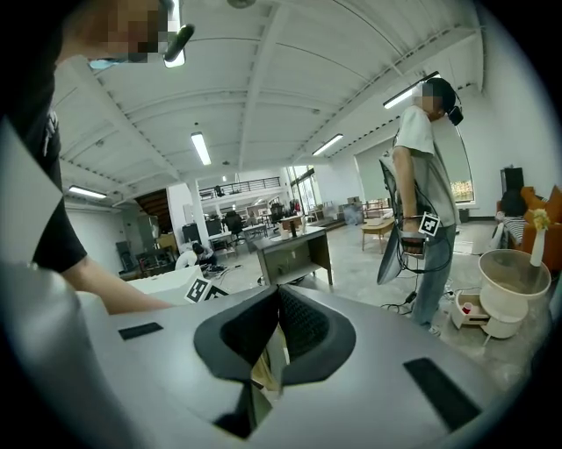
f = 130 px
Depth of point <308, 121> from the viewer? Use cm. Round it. Its depth is about 240 centimeters.
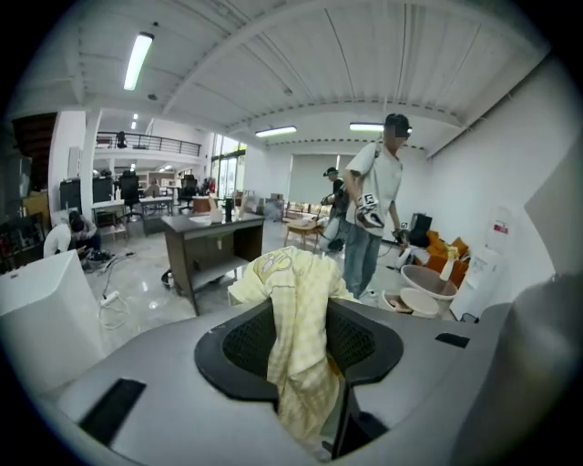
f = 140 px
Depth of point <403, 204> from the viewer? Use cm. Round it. Its depth is about 332 centimeters.
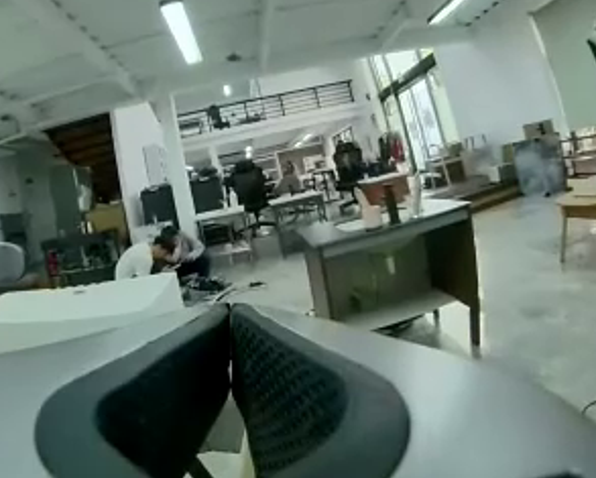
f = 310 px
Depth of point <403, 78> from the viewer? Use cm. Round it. Its depth is about 451 centimeters.
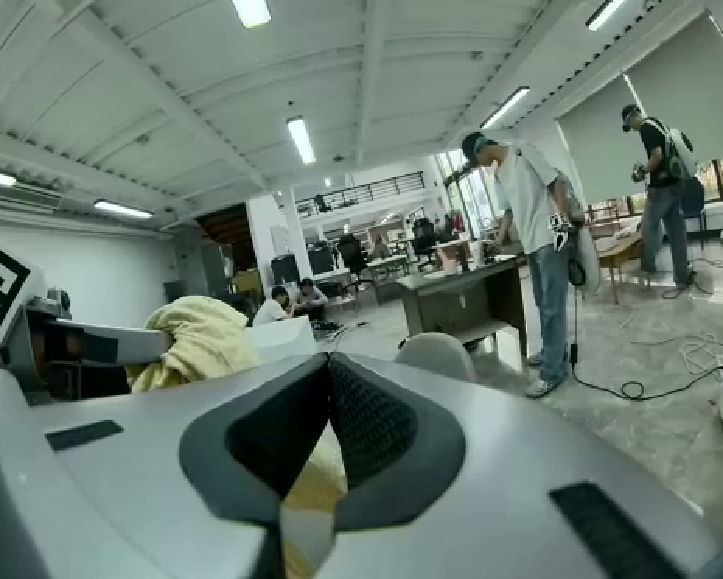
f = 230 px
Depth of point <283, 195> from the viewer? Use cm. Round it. Its depth is about 388 centimeters.
